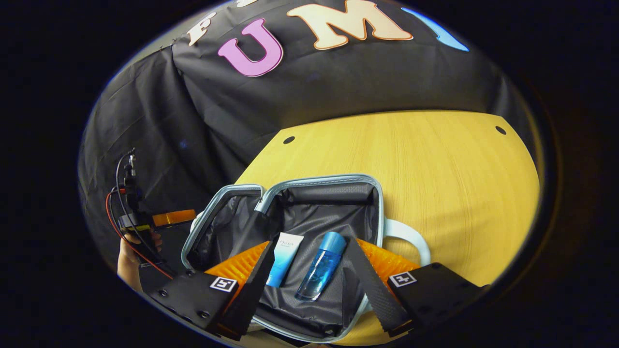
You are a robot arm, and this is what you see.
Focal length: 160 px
If I'm looking through this camera, how far away is the surface at [370, 134] in mm? Just the number.
501
Estimate the distance between the camera and the surface at [181, 166]. (in mm) Just the number.
665
the depth at the surface at [434, 172] in mm? Just the number.
285
I'd like the distance from the camera to the surface at [299, 84]. (in mm) Just the number.
526
Calculate the distance from the surface at [367, 214] to the surface at [370, 134]. (in mm) Just the number.
343
Is the surface at [374, 123] less than 300 mm from the camera? Reply YES or NO.
NO
Report the depth value at the surface at [367, 214]. (in mm) Just the number.
295
What's the range from the camera to the surface at [390, 249] in mm? Just the number.
231
